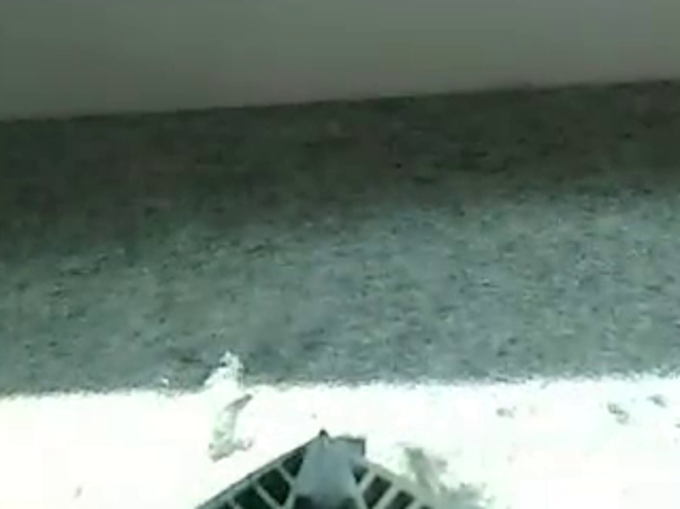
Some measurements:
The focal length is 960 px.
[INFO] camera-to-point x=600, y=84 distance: 461 millimetres
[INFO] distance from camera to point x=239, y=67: 474 millimetres
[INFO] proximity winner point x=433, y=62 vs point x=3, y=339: Point x=3, y=339
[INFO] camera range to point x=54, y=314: 358 millimetres
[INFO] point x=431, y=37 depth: 457 millimetres
